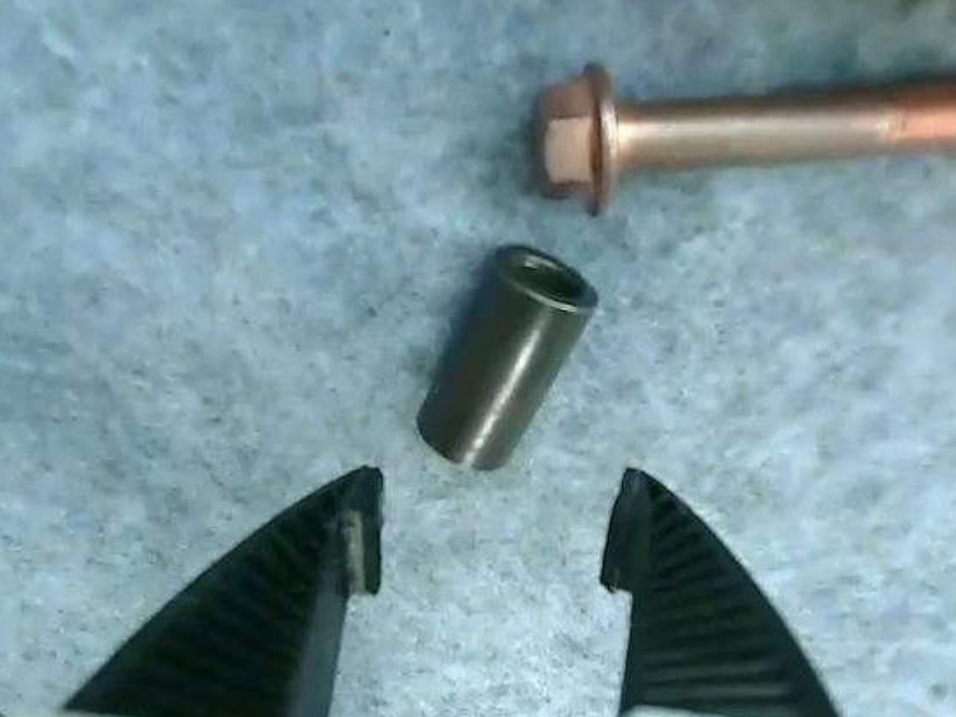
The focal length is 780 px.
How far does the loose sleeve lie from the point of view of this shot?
5.0 in
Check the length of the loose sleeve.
1.6 in
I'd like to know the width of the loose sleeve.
0.8 in
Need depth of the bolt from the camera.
4.2 in
